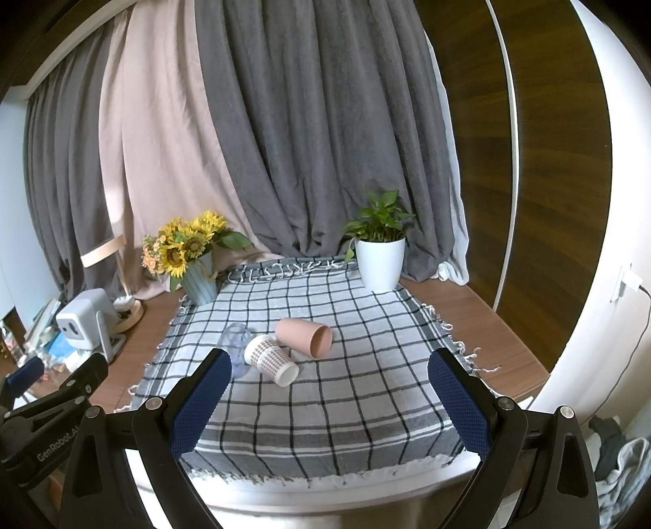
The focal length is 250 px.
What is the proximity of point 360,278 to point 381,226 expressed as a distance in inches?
7.91

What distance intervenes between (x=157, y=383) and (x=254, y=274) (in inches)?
19.40

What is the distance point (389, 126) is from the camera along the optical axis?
0.586 m

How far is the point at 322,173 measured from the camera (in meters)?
0.665

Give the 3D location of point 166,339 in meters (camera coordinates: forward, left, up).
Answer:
(0.567, 0.446, -0.164)

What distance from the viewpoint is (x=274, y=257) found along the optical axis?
86.9 cm

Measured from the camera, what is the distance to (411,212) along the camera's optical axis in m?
0.697

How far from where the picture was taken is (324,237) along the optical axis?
78.3 centimetres

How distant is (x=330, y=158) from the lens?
651 mm

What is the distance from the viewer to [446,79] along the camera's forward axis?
51.1cm

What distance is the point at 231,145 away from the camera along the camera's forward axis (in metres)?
0.645

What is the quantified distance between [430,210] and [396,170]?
14.8 cm

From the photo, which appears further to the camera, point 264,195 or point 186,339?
point 264,195

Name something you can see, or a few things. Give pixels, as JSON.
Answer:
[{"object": "clear cup", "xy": [236, 339]}]

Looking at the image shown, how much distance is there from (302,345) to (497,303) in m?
0.502

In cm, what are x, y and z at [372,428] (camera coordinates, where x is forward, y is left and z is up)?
(34.2, -6.8, -23.4)

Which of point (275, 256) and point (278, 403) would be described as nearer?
point (278, 403)
